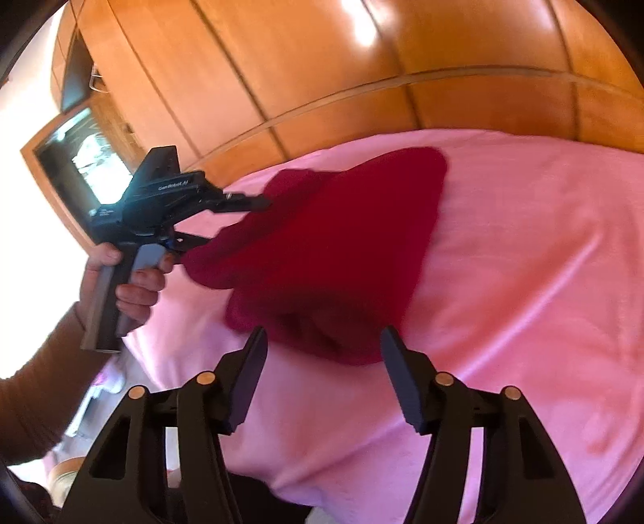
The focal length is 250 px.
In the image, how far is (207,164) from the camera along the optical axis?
806 mm

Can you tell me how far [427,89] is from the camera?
0.366m

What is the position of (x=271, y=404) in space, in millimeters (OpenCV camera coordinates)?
(-42, 116, 189)

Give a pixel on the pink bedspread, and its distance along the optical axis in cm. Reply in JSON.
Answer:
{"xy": [523, 261], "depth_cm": 17.0}

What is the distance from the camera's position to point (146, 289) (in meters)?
0.187

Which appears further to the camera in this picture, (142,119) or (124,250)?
(142,119)

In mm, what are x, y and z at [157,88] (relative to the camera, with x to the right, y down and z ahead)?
(-574, -641, 558)

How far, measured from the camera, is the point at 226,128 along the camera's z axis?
2.101 ft

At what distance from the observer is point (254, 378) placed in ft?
0.311

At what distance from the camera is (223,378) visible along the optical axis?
7.9 centimetres

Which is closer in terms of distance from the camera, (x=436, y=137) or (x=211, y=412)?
(x=211, y=412)

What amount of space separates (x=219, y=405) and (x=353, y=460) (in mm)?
123

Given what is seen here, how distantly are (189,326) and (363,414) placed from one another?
10.82 inches

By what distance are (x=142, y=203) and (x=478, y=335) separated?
0.274 metres

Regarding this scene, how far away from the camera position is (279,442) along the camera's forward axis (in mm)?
161

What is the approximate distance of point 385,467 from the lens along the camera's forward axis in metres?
0.122

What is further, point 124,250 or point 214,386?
point 124,250

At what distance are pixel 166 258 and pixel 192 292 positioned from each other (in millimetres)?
196
